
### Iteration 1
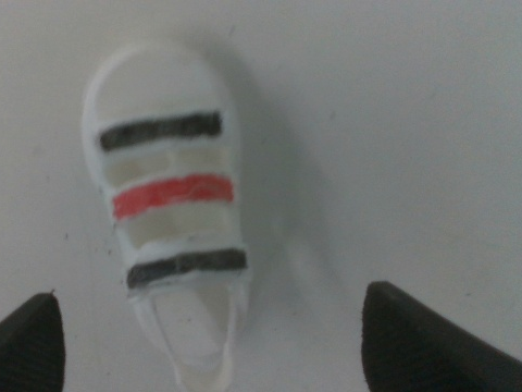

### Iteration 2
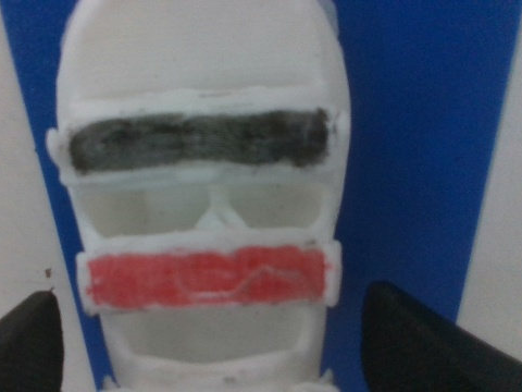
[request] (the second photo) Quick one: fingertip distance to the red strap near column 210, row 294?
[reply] My estimate: 3.0 cm.
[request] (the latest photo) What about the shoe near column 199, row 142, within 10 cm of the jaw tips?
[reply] yes
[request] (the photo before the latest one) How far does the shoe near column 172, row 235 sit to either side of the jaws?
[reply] Looks like 1.4 cm to the left.
